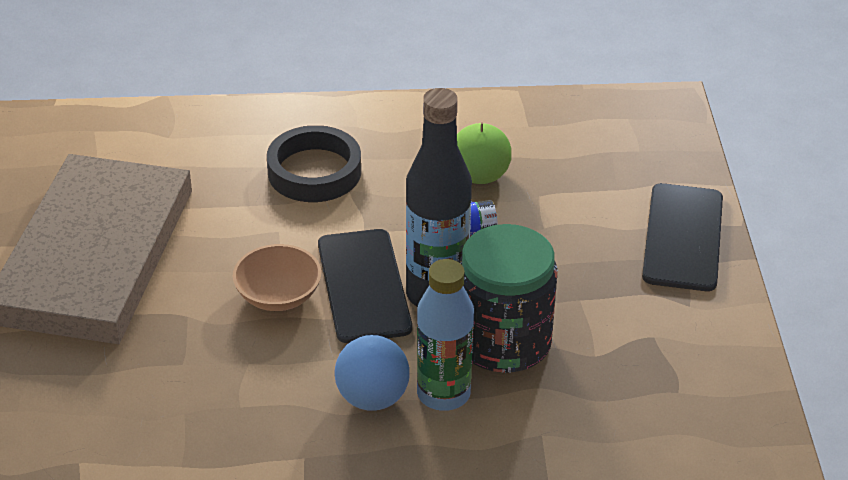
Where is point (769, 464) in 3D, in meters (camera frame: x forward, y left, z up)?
(1.446, -0.300, -0.195)

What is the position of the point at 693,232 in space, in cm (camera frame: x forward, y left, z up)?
(166.1, -26.9, 0.7)

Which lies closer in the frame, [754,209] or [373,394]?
[373,394]

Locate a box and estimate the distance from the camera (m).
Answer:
(92, 248), 1.604 m

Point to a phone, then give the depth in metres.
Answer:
[364,285], 1.599 metres

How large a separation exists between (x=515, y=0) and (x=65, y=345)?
185.6 centimetres

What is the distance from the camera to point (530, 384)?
4.971ft

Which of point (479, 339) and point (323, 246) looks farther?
point (323, 246)

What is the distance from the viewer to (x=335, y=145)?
175.7 centimetres

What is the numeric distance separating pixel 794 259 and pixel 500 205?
111.5 cm

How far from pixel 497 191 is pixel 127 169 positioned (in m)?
0.38

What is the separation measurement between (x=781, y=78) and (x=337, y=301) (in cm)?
168.5

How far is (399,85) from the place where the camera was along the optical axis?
302.9cm

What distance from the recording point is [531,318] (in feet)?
4.85

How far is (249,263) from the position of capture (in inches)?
63.14

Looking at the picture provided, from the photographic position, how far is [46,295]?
1.55 m

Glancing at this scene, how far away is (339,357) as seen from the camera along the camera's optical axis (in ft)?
4.82

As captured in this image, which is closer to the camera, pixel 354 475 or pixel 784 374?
pixel 354 475

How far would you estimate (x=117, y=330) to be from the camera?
1.54 meters
